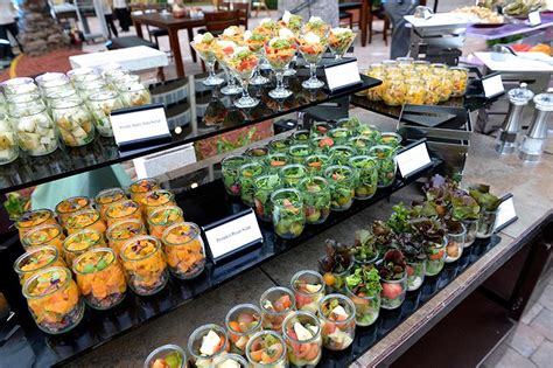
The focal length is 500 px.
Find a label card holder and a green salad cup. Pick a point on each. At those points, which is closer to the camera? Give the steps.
Label card holder: pixel (140, 126), depth ~ 74.7 cm
Green salad cup: pixel (315, 199), depth ~ 84.0 cm
Depths: 74.7 < 84.0
Closer to the camera: label card holder
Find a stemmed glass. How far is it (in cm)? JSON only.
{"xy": [243, 74], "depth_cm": 88.1}
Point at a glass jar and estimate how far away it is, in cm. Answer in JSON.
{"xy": [54, 300], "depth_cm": 64.9}
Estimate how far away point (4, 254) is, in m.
0.806
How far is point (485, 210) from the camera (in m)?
0.915
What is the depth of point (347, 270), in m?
0.786
